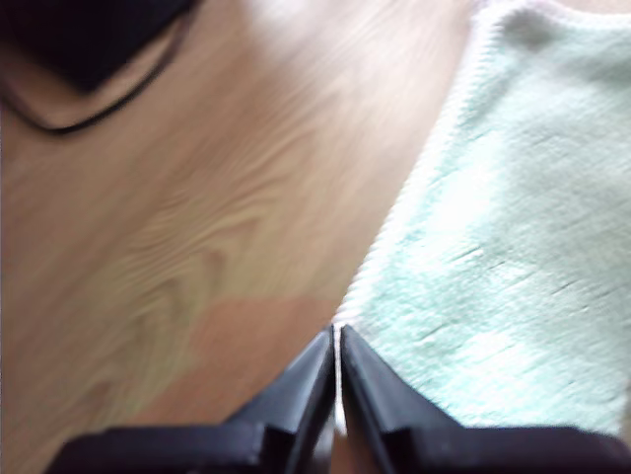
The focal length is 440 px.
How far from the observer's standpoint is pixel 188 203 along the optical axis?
28.0 cm

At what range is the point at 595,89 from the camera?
28.3 cm

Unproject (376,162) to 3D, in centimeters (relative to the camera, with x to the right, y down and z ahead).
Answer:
(3.4, -5.0, 27.9)

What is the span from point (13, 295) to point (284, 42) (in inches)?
9.69

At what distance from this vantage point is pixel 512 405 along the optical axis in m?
0.207

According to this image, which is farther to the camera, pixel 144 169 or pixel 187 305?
pixel 144 169

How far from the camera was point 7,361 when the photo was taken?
248 mm

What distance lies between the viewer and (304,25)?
33.8 cm

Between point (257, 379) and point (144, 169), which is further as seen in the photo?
point (144, 169)

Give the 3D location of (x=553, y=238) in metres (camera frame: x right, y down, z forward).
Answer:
(0.121, -0.002, 0.234)

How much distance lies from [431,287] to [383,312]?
2.9cm

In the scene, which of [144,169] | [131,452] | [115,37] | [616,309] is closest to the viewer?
[131,452]

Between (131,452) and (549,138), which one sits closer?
(131,452)

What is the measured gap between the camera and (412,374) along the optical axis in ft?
0.723

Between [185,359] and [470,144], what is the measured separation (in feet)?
0.674

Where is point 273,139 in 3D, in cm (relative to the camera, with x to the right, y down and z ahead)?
(-3.2, -6.8, 29.5)

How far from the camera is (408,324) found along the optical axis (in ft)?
0.754

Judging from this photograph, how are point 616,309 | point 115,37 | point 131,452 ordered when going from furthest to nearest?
1. point 115,37
2. point 616,309
3. point 131,452

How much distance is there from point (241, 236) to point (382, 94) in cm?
13.5

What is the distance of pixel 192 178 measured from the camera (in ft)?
0.946

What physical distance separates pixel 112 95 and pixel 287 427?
32.2 centimetres

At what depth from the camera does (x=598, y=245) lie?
0.231m

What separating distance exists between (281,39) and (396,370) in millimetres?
252
